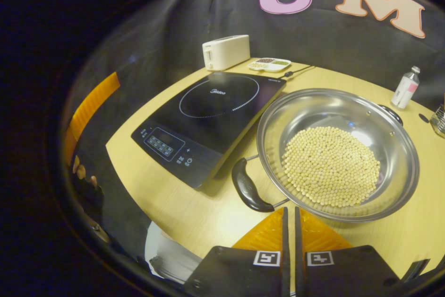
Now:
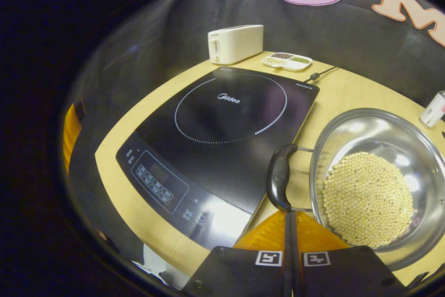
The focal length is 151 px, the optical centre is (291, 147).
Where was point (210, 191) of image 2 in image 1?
[200, 143]
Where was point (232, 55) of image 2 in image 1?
[223, 62]
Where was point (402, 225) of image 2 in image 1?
[367, 184]
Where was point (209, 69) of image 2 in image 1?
[205, 74]
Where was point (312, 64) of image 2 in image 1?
[291, 65]
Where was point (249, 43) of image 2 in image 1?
[237, 51]
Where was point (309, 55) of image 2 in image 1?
[289, 58]
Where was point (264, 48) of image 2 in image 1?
[251, 55]
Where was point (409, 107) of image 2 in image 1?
[381, 94]
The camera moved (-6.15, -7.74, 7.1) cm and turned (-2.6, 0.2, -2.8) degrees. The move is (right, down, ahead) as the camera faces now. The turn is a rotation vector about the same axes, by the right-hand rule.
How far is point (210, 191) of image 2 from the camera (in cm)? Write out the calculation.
In image 1: (200, 143)
Lens distortion: too large to triangulate
Depth by eye: about 13.8 cm
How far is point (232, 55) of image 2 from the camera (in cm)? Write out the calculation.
In image 1: (223, 62)
Lens distortion: too large to triangulate
Depth by eye: about 38.6 cm
